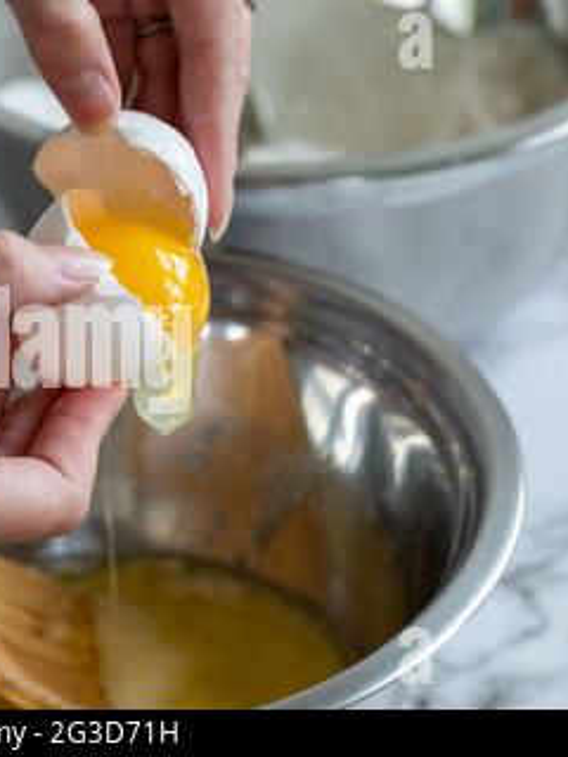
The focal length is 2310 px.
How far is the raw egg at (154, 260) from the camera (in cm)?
57.2
